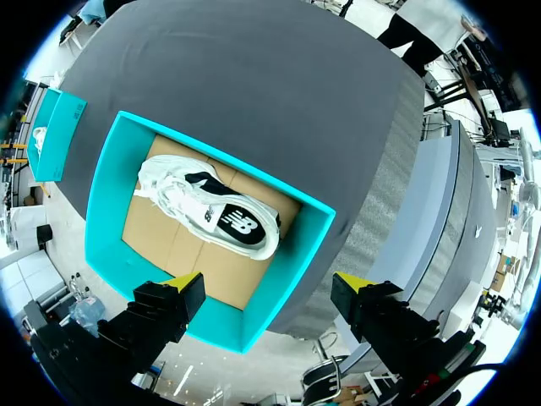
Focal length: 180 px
From the look of it, pixel column 317, row 167 is 35.3cm from the camera.
Measured from the camera, the farther of pixel column 119, row 205 and pixel column 352, row 112 is pixel column 352, row 112.
The depth of pixel column 246, row 271 is 36.3cm.
From the viewpoint of this photo, pixel column 281, row 283 is 26.0cm away.
Between pixel column 317, row 167 and pixel column 352, row 112, the distance is 16.8cm.
The range from the camera to pixel column 296, row 178 is 35.2cm.
The depth at pixel column 243, row 335 is 28.1cm.
The 3D distance between pixel column 243, row 335 and pixel column 281, row 283 comes to 14.9cm.
